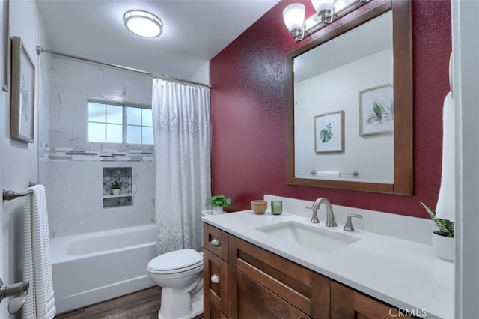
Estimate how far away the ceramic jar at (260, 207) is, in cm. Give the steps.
Edges: (251, 207), (267, 207)
Actual size ≈ 11.9 cm
Size in the image = 267 − 251 = 16 px
Focal length ≈ 220 px
Depth = focal length × actual size ÷ size in the image = 220 × 11.9 ÷ 16 = 163.6 cm
